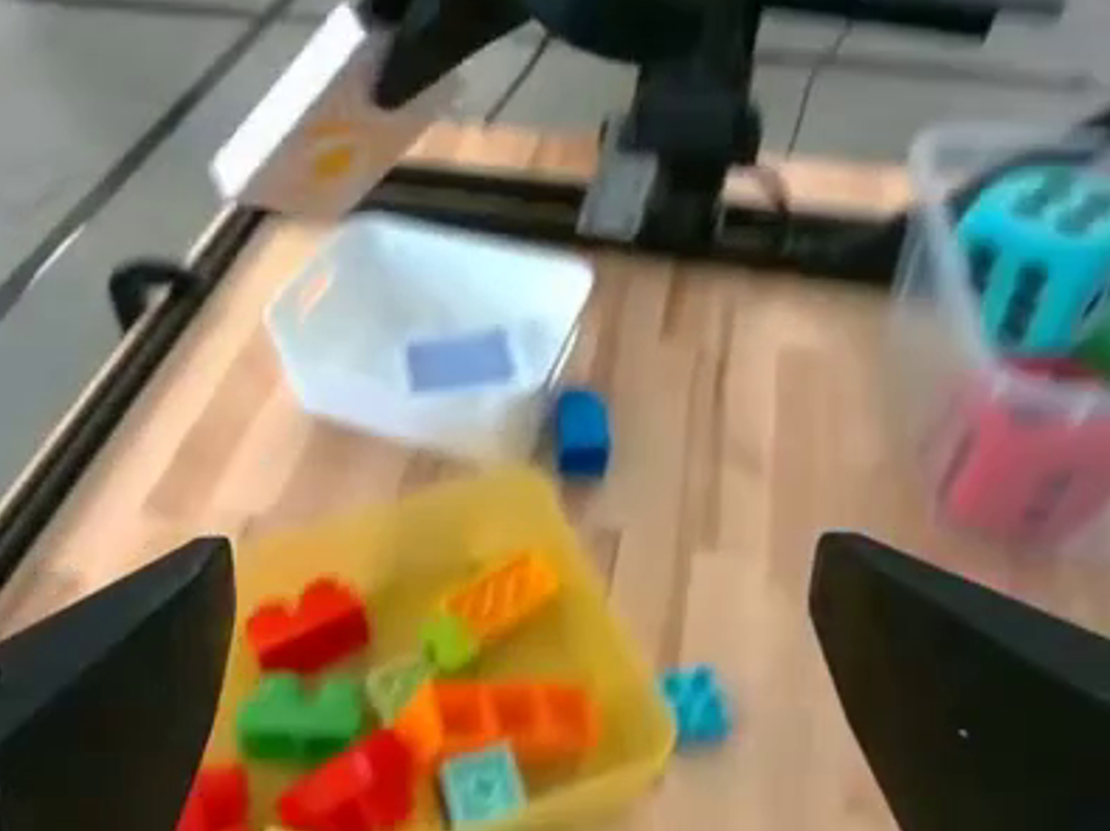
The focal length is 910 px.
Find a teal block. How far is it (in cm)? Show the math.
Pixel: (480, 773)
Edge pixels: (442, 799), (520, 775)
Apparent size = sqrt((520 - 442)^2 + (799 - 775)^2) = 82 px
Real size ≈ 3.8 cm
Depth = focal length * real size / apparent size = 910 * 3.8 / 82 = 42.2 cm
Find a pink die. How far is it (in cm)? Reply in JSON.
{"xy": [1032, 460], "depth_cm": 48.9}
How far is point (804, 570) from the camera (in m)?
0.547
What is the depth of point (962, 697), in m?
0.081
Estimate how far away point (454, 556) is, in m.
0.553
